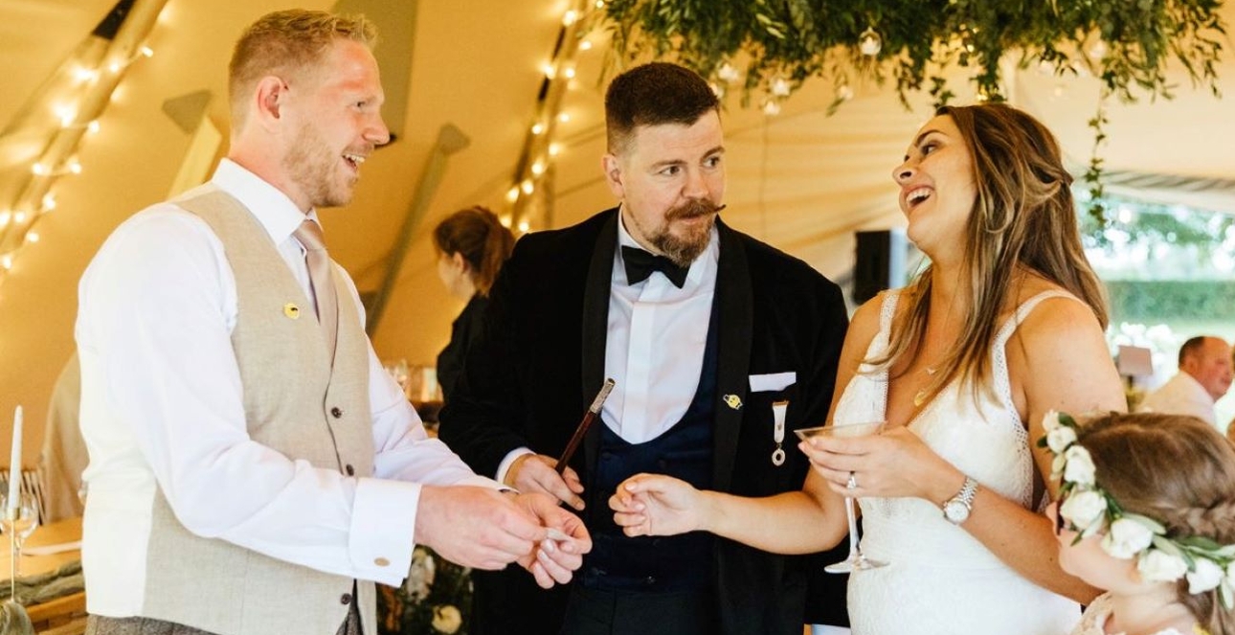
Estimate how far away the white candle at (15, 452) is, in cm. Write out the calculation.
Opposite edges: (21, 405), (11, 511)
True span ~ 20.0 cm
Apparent span = sqrt((21 - 11)**2 + (511 - 405)**2) = 106 px
Focal length ~ 1270 px
Distance from the camera = focal length * true span / apparent span = 1270 * 20.0 / 106 = 239.6 cm
